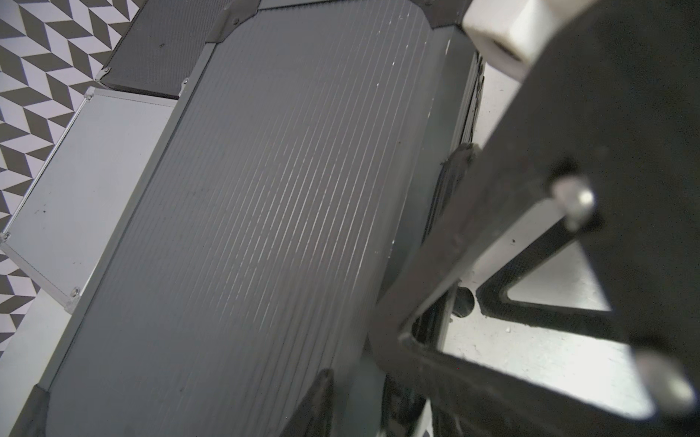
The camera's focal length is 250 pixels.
Can you measure the spot at pixel [223, 297] to the spot at pixel [126, 277] in m? Answer: roughly 0.078 m
Work out how far the spot at pixel [432, 20] is from the spot at pixel [303, 196]. Measure in m. Answer: roughly 0.101 m
Tell me how far it is between the spot at pixel [363, 198] and the spot at pixel [245, 319]. Measure in m. Answer: roughly 0.077 m
What's the distance from my viewpoint to the spot at pixel [126, 277] in m? Answer: roughly 0.154 m
what is distance of the spot at pixel [92, 406] to the camera
Measure in m. Answer: roughly 0.135 m
How far away does the spot at pixel [303, 196] sit from the point where this was shot in m? Answer: roughly 0.124 m
what depth is the spot at pixel [245, 319] at
Measure in m. Answer: roughly 0.119 m
